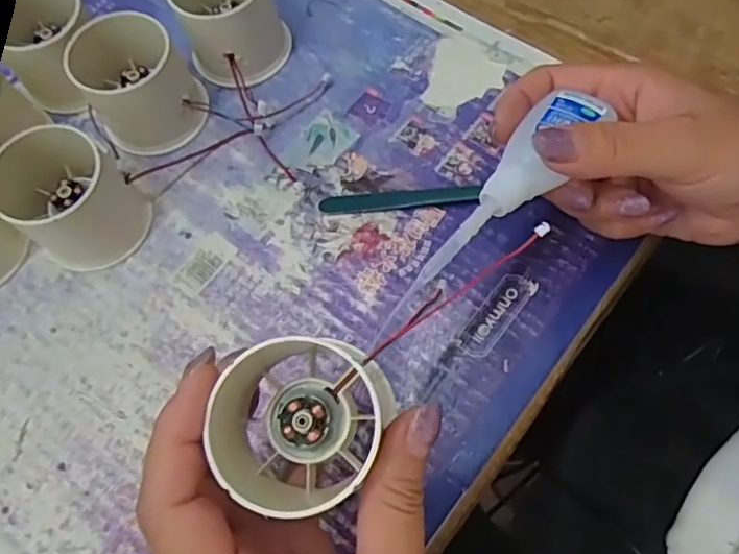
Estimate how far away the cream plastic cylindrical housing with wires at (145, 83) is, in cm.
32.6
